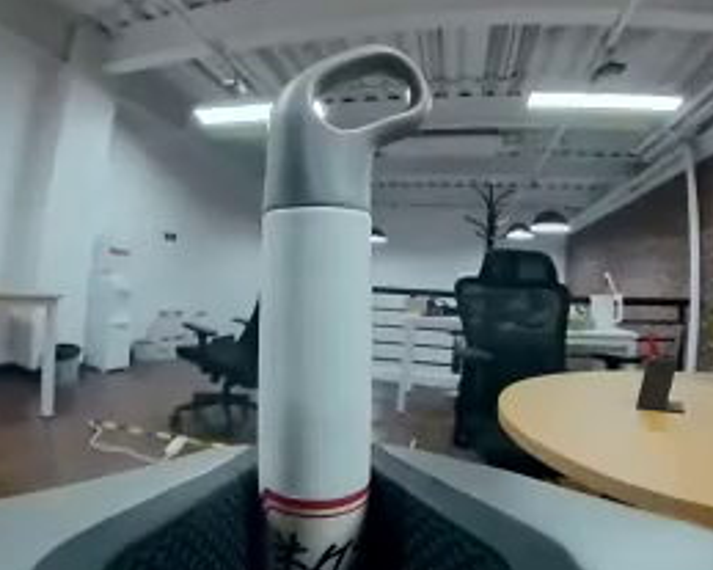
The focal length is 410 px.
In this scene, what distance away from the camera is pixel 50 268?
4.182 m

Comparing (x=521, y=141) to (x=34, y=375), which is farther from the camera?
(x=521, y=141)

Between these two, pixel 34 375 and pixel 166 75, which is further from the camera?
pixel 166 75

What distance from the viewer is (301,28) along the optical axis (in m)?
3.702

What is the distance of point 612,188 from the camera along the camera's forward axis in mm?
7818

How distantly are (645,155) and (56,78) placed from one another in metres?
9.580

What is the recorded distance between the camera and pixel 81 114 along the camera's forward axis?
14.104ft

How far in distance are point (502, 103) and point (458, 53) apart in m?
1.520

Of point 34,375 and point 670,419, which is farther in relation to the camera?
point 34,375

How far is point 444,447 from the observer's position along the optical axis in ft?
12.579

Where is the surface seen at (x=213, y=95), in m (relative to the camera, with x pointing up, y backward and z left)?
(3.158, -6.282, 2.376)

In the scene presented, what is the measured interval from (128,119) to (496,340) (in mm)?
6026

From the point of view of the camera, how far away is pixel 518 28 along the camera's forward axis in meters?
4.234

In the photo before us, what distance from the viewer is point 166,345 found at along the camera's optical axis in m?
6.614

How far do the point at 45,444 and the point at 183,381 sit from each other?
2591 millimetres

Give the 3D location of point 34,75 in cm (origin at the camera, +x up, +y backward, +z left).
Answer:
(247.7, -384.5, 389.4)

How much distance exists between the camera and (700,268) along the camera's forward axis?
5.544 m
